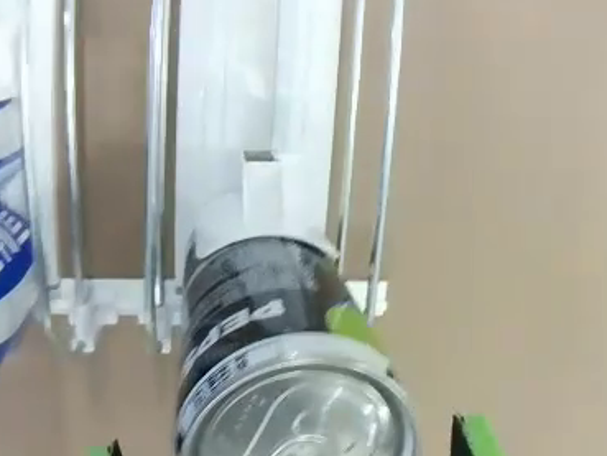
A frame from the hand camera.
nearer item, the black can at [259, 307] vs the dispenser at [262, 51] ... the black can
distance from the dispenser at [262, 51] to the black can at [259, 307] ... 13 cm
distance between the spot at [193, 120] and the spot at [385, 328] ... 13 cm
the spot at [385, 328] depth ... 28 cm
